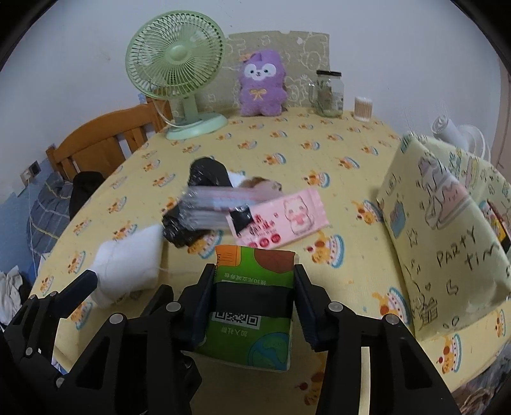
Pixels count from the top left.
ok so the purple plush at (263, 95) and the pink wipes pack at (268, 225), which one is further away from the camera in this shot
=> The purple plush.
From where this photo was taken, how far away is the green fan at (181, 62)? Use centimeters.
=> About 27.4 cm.
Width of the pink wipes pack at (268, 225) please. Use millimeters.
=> About 41 mm.
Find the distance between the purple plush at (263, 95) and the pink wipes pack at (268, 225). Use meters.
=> About 0.448 m.
